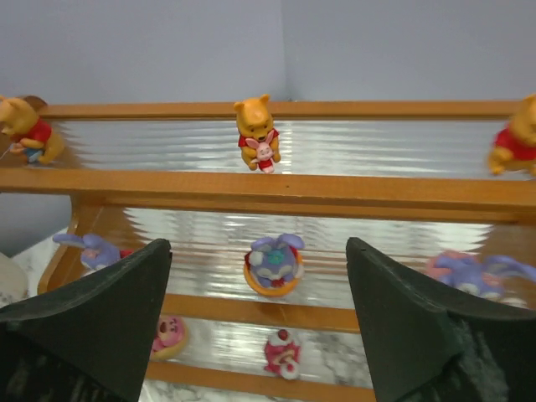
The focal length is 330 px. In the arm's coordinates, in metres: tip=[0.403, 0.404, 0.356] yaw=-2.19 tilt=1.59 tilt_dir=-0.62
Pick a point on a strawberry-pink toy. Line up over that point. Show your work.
Strawberry-pink toy: at (265, 152)
Where the gripper would land: (286, 392)
Gap right in the picture ~ 0.001 m
Gap up in the picture ~ 0.088 m
Picture right, in the arm's axes = (cos(yaw), sin(yaw)) = (cos(-2.19), sin(-2.19)) = (-0.580, -0.814)
Picture up, in the arm's axes = (-sin(yaw), cos(yaw)) = (0.814, -0.580)
Move = gap right * picture right + gap up * picture up = 0.001 * (-0.580, -0.814) + 0.088 * (0.814, -0.580) = (0.071, -0.052) m
Goal = tip + move = (0.403, 0.404) + (0.071, -0.052) = (0.474, 0.352) m
Length of the move = sqrt(0.071**2 + (-0.052)**2) = 0.088 m
Already lined up (within 0.02 m)? 0.088 >= 0.02, so no
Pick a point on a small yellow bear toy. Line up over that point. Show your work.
Small yellow bear toy: at (257, 133)
Where the gripper would land: (286, 392)
Gap right in the picture ~ -0.002 m
Gap up in the picture ~ 0.091 m
Picture right, in the arm's axes = (cos(yaw), sin(yaw)) = (cos(-2.19), sin(-2.19)) = (-0.580, -0.814)
Picture up, in the arm's axes = (-sin(yaw), cos(yaw)) = (0.814, -0.580)
Move = gap right * picture right + gap up * picture up = -0.002 * (-0.580, -0.814) + 0.091 * (0.814, -0.580) = (0.075, -0.051) m
Goal = tip + move = (0.403, 0.404) + (0.075, -0.051) = (0.478, 0.353) m
Length of the move = sqrt(0.075**2 + (-0.051)**2) = 0.091 m
Already lined up (within 0.02 m)? 0.091 >= 0.02, so no
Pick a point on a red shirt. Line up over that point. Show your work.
Red shirt: at (512, 144)
Where the gripper would land: (286, 392)
Gap right in the picture ~ 0.152 m
Gap up in the picture ~ 0.070 m
Picture right, in the arm's axes = (cos(yaw), sin(yaw)) = (cos(-2.19), sin(-2.19)) = (-0.580, -0.814)
Picture up, in the arm's axes = (-sin(yaw), cos(yaw)) = (0.814, -0.580)
Move = gap right * picture right + gap up * picture up = 0.152 * (-0.580, -0.814) + 0.070 * (0.814, -0.580) = (-0.031, -0.164) m
Goal = tip + move = (0.403, 0.404) + (-0.031, -0.164) = (0.372, 0.240) m
Length of the move = sqrt((-0.031)**2 + (-0.164)**2) = 0.167 m
Already lined up (within 0.02 m)? 0.167 >= 0.02, so no
